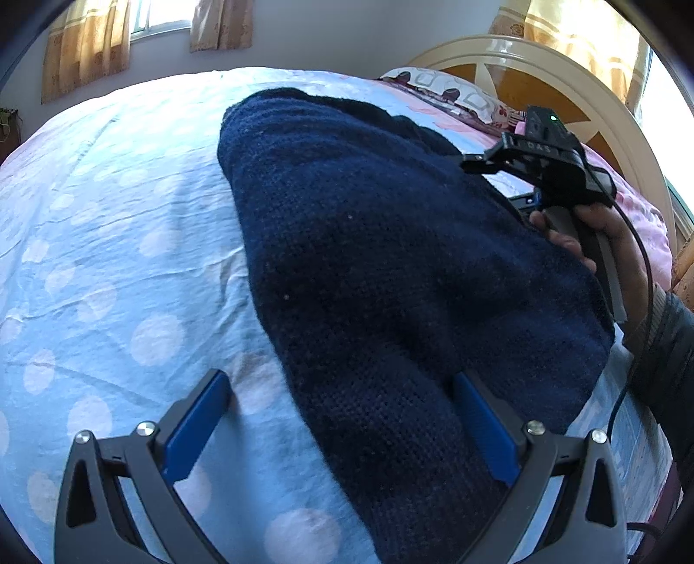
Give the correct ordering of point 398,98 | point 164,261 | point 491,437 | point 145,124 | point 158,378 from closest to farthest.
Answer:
point 491,437 < point 158,378 < point 164,261 < point 145,124 < point 398,98

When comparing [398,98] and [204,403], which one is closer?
[204,403]

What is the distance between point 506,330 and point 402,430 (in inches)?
3.50

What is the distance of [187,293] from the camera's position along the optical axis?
0.429 feet

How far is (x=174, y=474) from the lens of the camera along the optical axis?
0.174 ft

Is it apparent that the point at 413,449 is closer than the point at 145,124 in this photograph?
Yes

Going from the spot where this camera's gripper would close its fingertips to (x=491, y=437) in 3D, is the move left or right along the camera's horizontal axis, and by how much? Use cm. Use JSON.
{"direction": "right", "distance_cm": 5.0}

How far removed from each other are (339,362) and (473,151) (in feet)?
1.859

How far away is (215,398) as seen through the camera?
91mm

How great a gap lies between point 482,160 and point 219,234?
22.3cm

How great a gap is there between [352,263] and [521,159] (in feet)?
0.638

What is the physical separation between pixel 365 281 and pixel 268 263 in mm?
34

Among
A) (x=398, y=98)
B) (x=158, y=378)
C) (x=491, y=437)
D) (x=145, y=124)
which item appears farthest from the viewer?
(x=398, y=98)

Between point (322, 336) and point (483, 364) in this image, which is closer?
point (322, 336)

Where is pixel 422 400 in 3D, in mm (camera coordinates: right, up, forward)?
(30, -37, 86)

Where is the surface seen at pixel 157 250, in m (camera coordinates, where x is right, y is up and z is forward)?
(-0.120, 0.030, 0.143)

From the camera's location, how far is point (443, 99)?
0.704m

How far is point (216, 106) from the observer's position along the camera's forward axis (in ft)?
1.120

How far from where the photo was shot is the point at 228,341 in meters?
0.120

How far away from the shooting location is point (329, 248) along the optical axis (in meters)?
0.090

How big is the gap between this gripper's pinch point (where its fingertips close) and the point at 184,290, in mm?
95

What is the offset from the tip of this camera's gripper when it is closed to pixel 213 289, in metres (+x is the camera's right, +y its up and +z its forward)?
(-0.070, 0.038, 0.005)

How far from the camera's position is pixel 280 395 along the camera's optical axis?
0.111 m

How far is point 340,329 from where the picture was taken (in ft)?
0.297

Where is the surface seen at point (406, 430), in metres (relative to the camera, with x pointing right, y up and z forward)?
(0.022, -0.044, 0.078)

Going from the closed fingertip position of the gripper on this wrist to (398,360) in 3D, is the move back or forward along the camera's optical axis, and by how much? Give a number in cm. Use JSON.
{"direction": "back", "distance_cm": 3.9}

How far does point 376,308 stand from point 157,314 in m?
0.114
